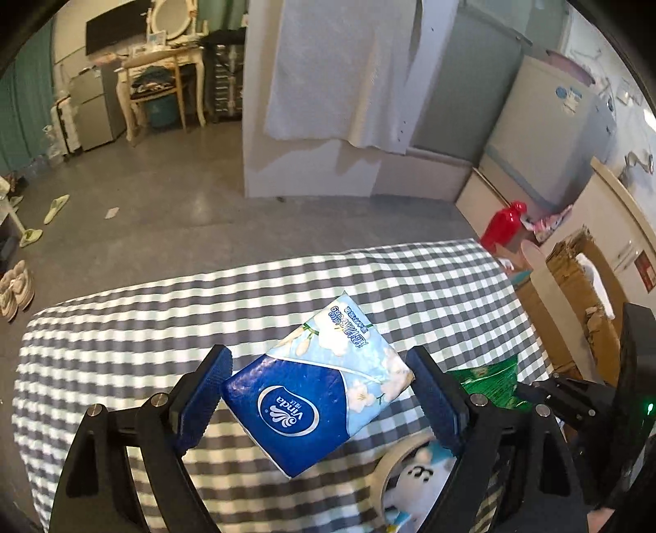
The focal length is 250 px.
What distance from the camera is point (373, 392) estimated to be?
9.5 centimetres

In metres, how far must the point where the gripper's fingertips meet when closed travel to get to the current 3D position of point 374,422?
0.08

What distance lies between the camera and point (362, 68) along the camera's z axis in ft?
2.07

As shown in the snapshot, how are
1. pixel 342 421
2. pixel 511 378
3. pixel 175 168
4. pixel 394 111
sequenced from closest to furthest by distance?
pixel 342 421 → pixel 511 378 → pixel 394 111 → pixel 175 168

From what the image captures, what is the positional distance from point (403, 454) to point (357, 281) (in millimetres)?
144

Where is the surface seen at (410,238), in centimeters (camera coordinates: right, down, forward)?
(40.6, -19.2, 105.9)

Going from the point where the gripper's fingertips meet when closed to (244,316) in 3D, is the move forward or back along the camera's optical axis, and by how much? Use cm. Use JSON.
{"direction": "forward", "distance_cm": 5.6}

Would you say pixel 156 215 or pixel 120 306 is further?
pixel 156 215

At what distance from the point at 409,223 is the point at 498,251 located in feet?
1.52

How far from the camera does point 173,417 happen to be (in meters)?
0.06

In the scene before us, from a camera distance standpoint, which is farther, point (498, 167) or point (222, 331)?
point (498, 167)

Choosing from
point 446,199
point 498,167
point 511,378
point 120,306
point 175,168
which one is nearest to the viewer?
point 511,378

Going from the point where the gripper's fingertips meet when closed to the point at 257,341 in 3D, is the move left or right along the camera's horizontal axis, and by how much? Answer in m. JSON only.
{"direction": "left", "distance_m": 0.045}

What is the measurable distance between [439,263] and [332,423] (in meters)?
0.21

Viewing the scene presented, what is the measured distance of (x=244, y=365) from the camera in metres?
0.17

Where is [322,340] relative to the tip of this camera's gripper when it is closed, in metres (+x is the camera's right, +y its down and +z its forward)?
(0.002, -0.010, -0.028)

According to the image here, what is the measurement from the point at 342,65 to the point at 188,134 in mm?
1415

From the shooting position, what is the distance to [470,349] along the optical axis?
0.19 meters

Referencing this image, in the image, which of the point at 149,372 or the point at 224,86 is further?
the point at 224,86

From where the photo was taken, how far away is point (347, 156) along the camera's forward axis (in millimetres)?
974

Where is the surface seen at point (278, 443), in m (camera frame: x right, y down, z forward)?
(-0.016, 0.065, 0.085)

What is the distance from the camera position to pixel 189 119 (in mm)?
1537

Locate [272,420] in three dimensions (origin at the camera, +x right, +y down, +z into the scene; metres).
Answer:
(-0.018, 0.055, 0.088)

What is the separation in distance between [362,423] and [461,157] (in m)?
1.45

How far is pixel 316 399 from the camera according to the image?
0.09 meters

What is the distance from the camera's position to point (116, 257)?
0.79m

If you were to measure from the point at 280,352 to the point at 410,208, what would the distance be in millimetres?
1269
